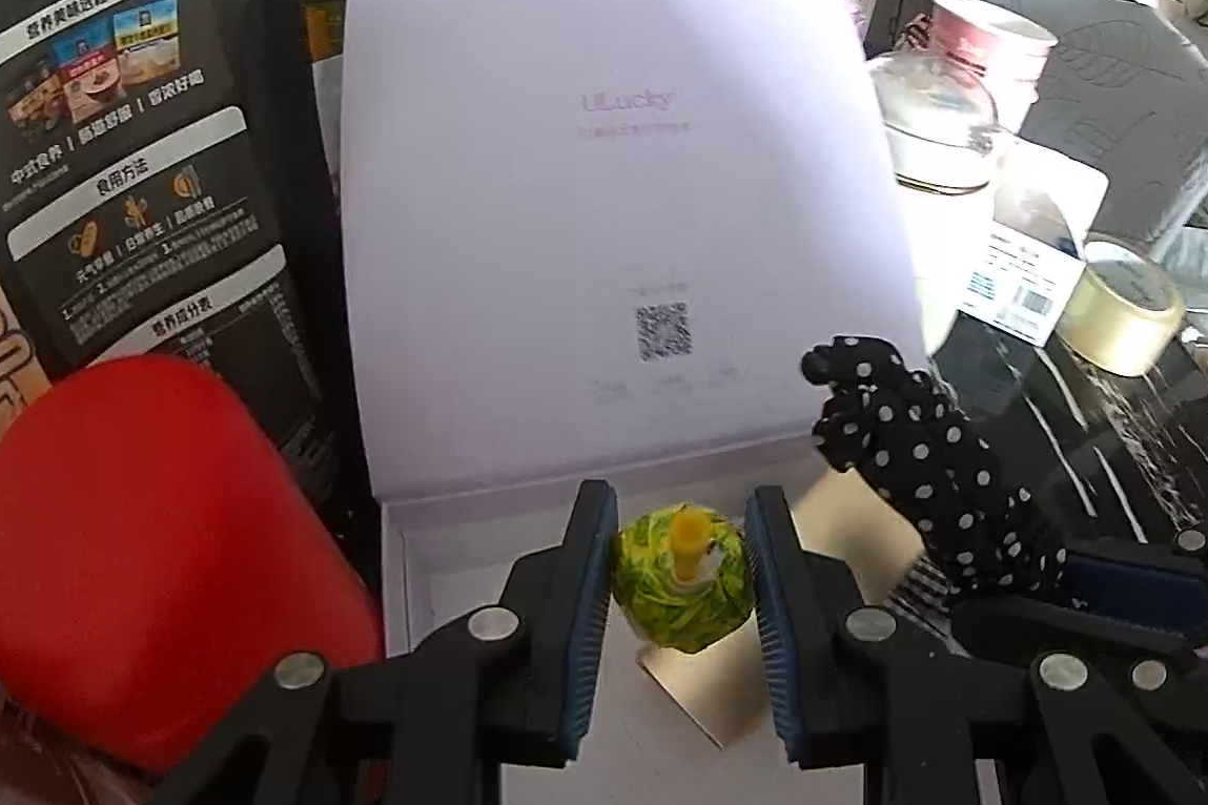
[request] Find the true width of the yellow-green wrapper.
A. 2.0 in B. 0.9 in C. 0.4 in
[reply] B.
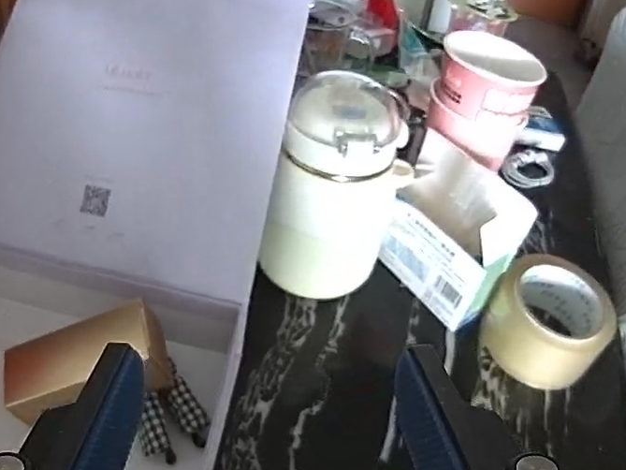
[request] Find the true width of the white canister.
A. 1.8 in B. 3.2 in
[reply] B.
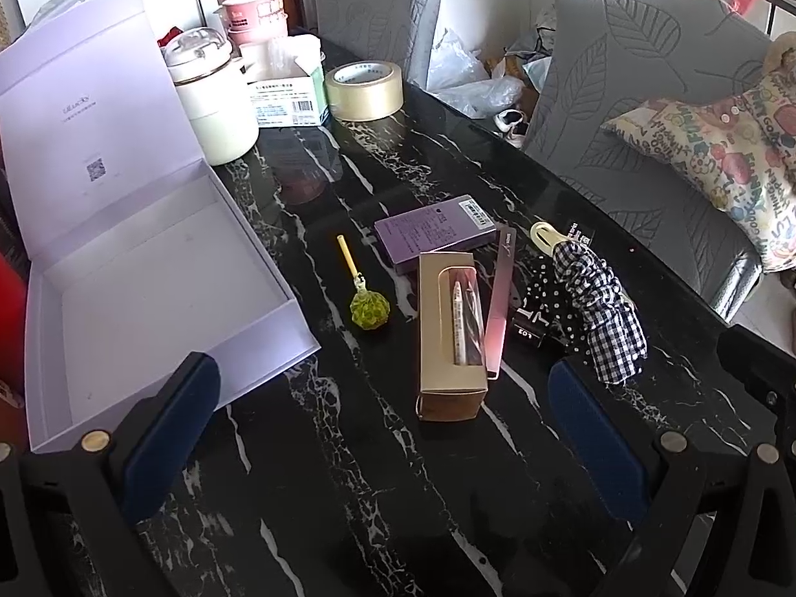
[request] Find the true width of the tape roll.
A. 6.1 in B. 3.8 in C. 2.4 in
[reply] B.
